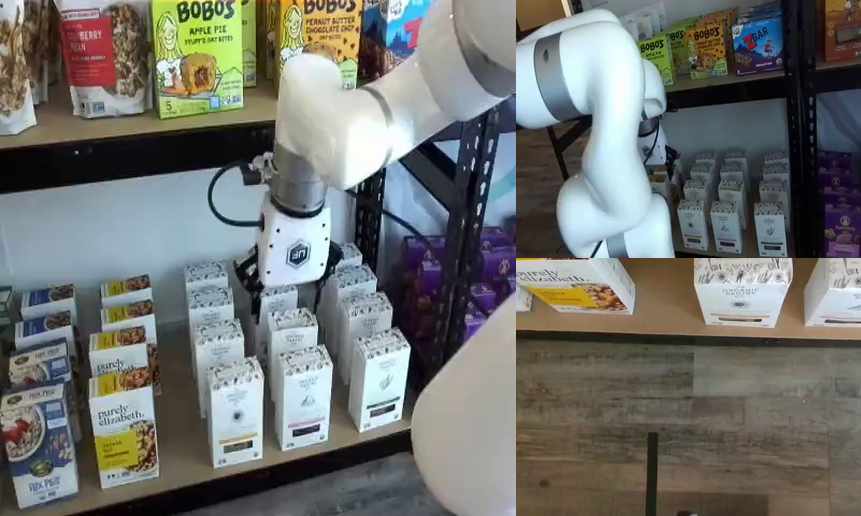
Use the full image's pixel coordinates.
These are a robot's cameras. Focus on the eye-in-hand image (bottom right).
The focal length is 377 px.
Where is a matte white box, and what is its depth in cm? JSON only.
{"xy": [741, 292], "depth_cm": 50.4}
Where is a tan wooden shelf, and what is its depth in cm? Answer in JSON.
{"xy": [666, 322], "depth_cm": 66.2}
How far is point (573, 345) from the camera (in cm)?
73.9
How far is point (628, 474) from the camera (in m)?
0.691
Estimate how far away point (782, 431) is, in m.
0.691
